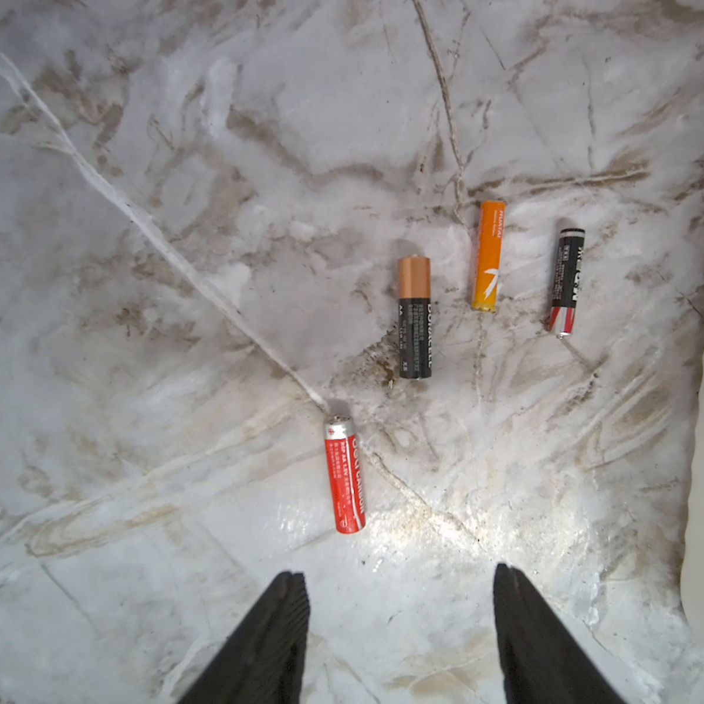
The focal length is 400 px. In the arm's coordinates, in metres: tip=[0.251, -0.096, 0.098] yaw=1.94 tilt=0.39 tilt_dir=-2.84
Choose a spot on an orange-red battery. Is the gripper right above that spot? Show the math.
Orange-red battery: pixel (344, 467)
Spot straight below the gripper: (397, 465)
Offset right in the image ~ -0.024 m
Offset up in the image ~ 0.003 m
Image right, in the arm's axes = (cos(yaw), sin(yaw)) = (cos(1.94), sin(1.94)) = (-0.361, 0.933)
Image up, in the arm's axes = (-sin(yaw), cos(yaw)) = (-0.933, -0.361)
Move = offset right * image right + offset up * image up = -0.024 * (-0.361, 0.933) + 0.003 * (-0.933, -0.361) = (0.006, -0.023) m
Target = tip + move = (0.251, -0.096) + (0.006, -0.023) = (0.257, -0.119) m
Distance to move = sqrt(0.006**2 + (-0.023)**2) = 0.024 m
Lined up (within 0.02 m)? 0.024 >= 0.02, so no
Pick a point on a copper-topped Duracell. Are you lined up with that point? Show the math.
Copper-topped Duracell: pixel (415, 277)
Spot straight below the gripper: (397, 465)
Offset right in the image ~ 0.007 m
Offset up in the image ~ 0.080 m
Image right, in the arm's axes = (cos(yaw), sin(yaw)) = (cos(1.94), sin(1.94)) = (-0.361, 0.933)
Image up, in the arm's axes = (-sin(yaw), cos(yaw)) = (-0.933, -0.361)
Move = offset right * image right + offset up * image up = 0.007 * (-0.361, 0.933) + 0.080 * (-0.933, -0.361) = (-0.077, -0.022) m
Target = tip + move = (0.251, -0.096) + (-0.077, -0.022) = (0.174, -0.118) m
Distance to move = sqrt((-0.077)**2 + (-0.022)**2) = 0.080 m
Lined up (within 0.02 m)? 0.080 >= 0.02, so no
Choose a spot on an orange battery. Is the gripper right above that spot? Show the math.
Orange battery: pixel (493, 209)
Spot straight below the gripper: (397, 465)
Offset right in the image ~ 0.041 m
Offset up in the image ~ 0.106 m
Image right, in the arm's axes = (cos(yaw), sin(yaw)) = (cos(1.94), sin(1.94)) = (-0.361, 0.933)
Image up, in the arm's axes = (-sin(yaw), cos(yaw)) = (-0.933, -0.361)
Move = offset right * image right + offset up * image up = 0.041 * (-0.361, 0.933) + 0.106 * (-0.933, -0.361) = (-0.114, 0.000) m
Target = tip + move = (0.251, -0.096) + (-0.114, 0.000) = (0.137, -0.096) m
Distance to move = sqrt((-0.114)**2 + 0.000**2) = 0.114 m
Lined up (within 0.02 m)? 0.114 >= 0.02, so no
